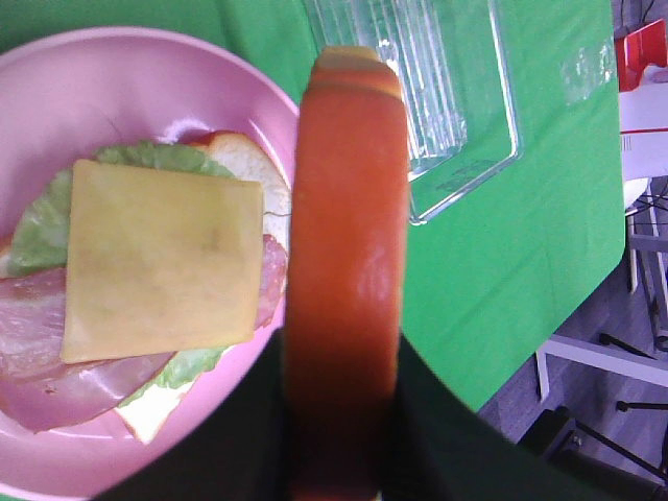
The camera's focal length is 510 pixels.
Can you tell me which is farther away, the point at (335, 398) or the point at (129, 327)?
the point at (129, 327)
Depth reading at the point at (644, 147)? Round it.
approximately 156 cm
Checking: how far is the point at (502, 321) from my camera right now? Round it.
approximately 48 cm
how far between the point at (335, 398) and the point at (644, 147)
Round it.
approximately 177 cm
